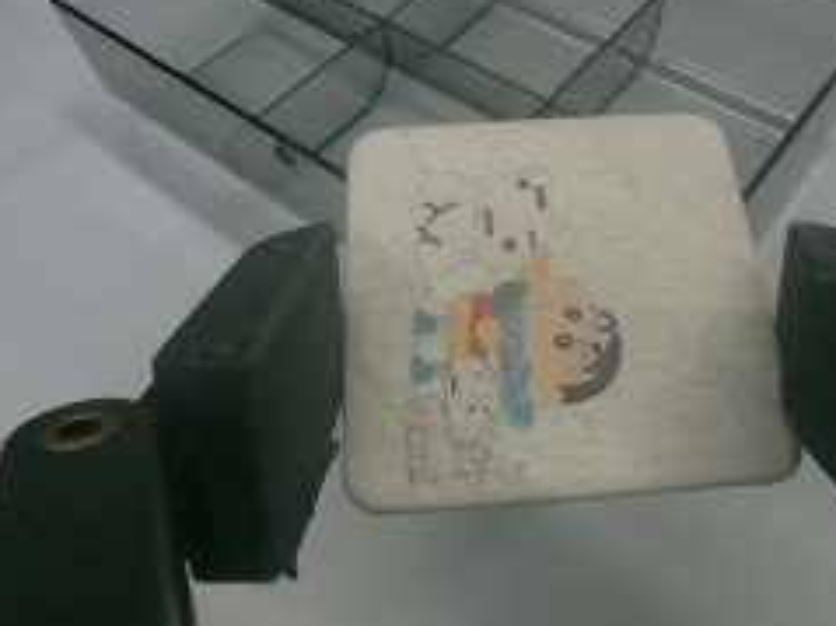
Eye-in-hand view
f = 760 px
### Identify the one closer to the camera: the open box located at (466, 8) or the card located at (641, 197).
The card

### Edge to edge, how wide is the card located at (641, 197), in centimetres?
5.1 cm

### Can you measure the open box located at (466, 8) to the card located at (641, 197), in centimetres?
17.6 cm

